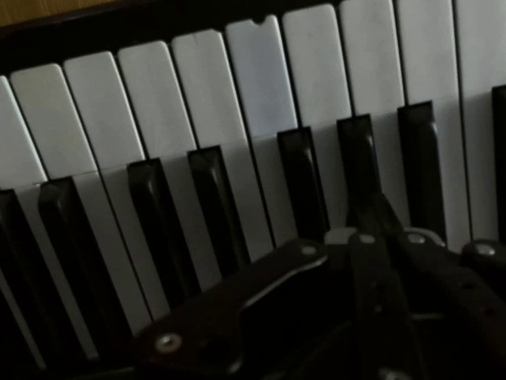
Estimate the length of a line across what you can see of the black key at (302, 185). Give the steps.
Physical size ~ 1.5 cm
Endpoints: (288, 189), (320, 182)
Size in pixels = sqrt((320 - 288)**2 + (189 - 182)**2) = 33 px
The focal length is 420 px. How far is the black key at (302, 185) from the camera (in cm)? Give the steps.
Depth = focal length * physical size / size in pixels = 420 * 1.5 / 33 = 19.1 cm
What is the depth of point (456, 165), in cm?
19.2
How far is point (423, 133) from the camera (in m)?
0.18
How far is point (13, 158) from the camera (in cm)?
18.7
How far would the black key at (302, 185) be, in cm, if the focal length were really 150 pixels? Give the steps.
Depth = focal length * physical size / size in pixels = 150 * 1.5 / 33 = 6.8 cm
